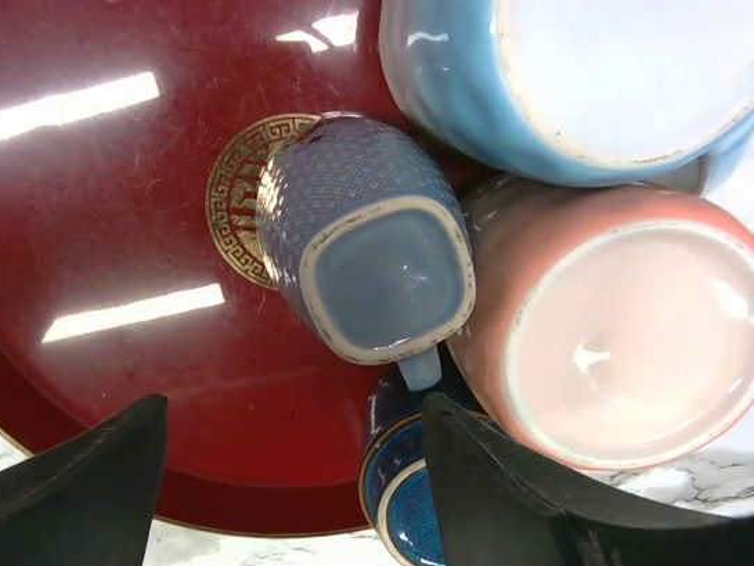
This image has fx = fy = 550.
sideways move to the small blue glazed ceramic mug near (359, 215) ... right by 1.7 cm
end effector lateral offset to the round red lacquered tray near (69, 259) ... left by 9.1 cm
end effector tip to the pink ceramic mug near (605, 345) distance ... 8.5 cm
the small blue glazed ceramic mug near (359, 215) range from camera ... 12.8 cm
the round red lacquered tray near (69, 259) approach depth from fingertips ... 8.2 cm
